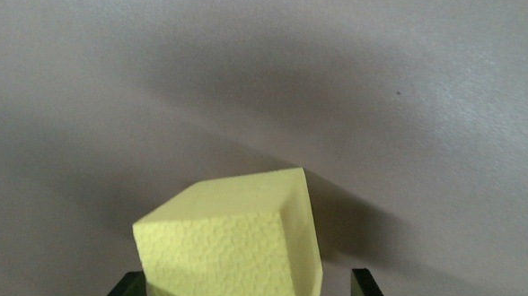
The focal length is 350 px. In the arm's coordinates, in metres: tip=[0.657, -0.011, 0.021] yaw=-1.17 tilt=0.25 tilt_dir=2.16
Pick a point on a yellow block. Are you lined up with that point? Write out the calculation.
Yellow block: at (230, 282)
Where the gripper would land: (249, 274)
Offset right in the image ≈ 0.005 m (measured in the arm's xy plane; from this camera angle, the point appears left of the landing spot)
Offset up in the image ≈ 0.020 m (measured in the arm's xy plane; from this camera angle, the point appears below the landing spot)
Image right, in the arm's axes = (cos(yaw), sin(yaw)) = (cos(-1.17), sin(-1.17)) = (0.390, -0.921)
Image up, in the arm's axes = (-sin(yaw), cos(yaw)) = (0.921, 0.390)
Move = offset right * image right + offset up * image up = 0.005 * (0.390, -0.921) + 0.020 * (0.921, 0.390) = (0.020, 0.003) m
New position = tip + move = (0.657, -0.011) + (0.020, 0.003) = (0.677, -0.008) m
Length of the move = sqrt(0.020^2 + 0.003^2) = 0.02022 m
Lined up (within 0.02 m)? 0.02022 >= 0.02, so no
